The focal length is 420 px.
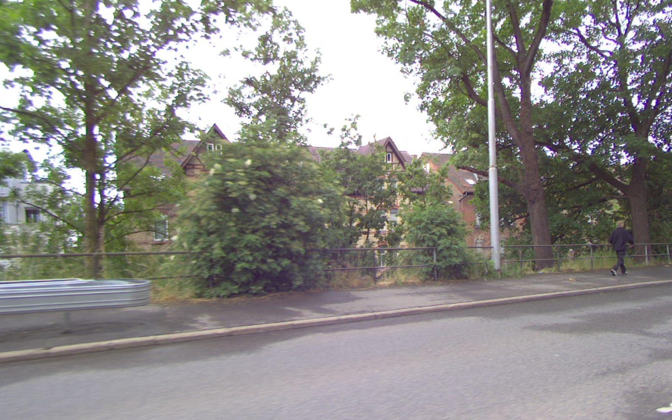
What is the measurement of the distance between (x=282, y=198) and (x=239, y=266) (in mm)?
1889

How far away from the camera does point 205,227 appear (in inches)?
339

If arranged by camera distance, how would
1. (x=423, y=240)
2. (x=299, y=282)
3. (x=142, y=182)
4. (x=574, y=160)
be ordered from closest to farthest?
(x=299, y=282) → (x=423, y=240) → (x=142, y=182) → (x=574, y=160)

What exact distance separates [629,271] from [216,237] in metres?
13.0

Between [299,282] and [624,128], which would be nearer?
[299,282]

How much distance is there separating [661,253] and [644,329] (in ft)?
51.8

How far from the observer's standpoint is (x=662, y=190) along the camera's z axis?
22.5 meters

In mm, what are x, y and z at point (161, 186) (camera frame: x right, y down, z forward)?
(-6840, -880, 16549)

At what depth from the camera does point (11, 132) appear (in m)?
11.1

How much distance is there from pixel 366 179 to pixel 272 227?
12730mm

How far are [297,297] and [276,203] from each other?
2092 mm

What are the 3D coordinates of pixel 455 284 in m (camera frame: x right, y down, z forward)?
(2.94, 1.75, 10.19)

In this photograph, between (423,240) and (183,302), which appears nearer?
(183,302)

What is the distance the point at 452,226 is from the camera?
1193 cm

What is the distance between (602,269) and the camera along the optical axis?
13681 millimetres

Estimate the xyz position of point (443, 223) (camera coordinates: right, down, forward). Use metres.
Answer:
(3.05, 0.37, 11.91)

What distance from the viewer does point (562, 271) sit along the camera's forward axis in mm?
12922

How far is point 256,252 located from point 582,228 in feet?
68.5

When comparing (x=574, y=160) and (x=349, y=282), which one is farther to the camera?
(x=574, y=160)

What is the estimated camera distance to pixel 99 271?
25.3 ft

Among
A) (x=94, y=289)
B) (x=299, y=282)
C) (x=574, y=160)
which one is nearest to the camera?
(x=94, y=289)

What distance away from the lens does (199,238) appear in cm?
846

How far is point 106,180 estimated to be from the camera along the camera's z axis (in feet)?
57.6
